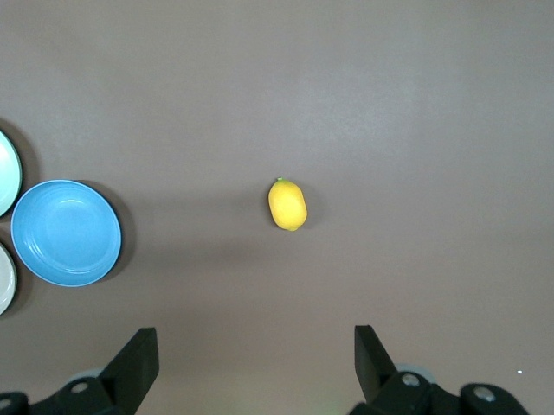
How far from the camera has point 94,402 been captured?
9.5 cm

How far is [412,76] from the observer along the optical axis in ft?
1.844

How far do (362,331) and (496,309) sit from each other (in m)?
0.632

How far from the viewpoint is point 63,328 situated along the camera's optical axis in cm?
65.9

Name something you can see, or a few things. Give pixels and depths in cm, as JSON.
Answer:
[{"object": "lemon", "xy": [287, 205], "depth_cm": 54.5}]

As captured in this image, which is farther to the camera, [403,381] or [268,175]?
[268,175]

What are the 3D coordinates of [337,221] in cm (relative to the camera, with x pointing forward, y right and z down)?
(60.8, 10.5, 2.3)

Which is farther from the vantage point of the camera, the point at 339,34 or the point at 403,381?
the point at 339,34

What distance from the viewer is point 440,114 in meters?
0.571

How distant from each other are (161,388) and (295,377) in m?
0.274

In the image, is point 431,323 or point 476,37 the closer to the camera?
point 476,37

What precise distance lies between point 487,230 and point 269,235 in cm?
39.7

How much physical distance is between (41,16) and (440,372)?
0.972 m

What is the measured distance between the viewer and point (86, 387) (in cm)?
10.2

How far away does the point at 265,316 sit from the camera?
0.643m

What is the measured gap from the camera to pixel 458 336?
64.1 cm

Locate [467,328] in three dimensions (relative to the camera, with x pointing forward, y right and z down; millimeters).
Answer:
(637, 361, 229)

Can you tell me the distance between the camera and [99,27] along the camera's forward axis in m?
0.561
